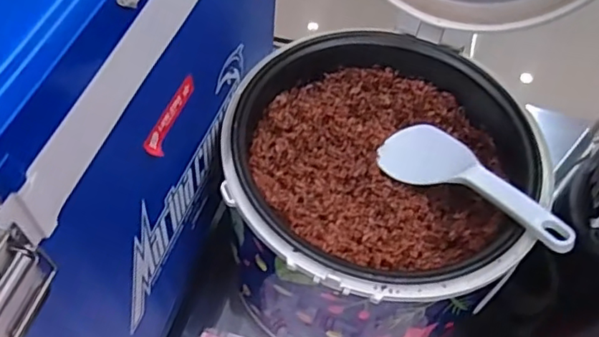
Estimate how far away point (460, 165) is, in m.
0.439
